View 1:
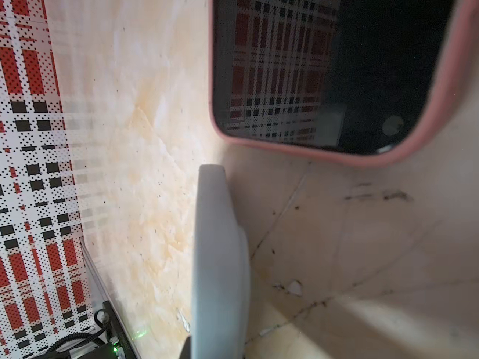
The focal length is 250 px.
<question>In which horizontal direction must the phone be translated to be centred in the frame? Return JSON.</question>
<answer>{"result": "left"}</answer>
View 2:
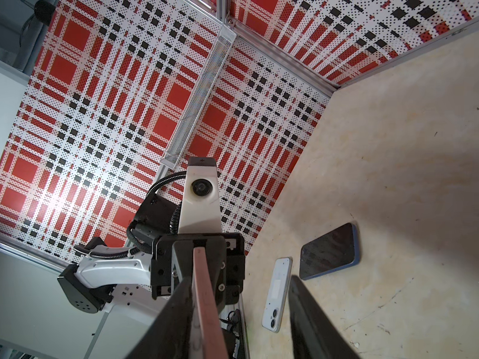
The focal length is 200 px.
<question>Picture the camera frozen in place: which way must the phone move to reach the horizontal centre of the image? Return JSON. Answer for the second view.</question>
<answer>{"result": "left"}</answer>
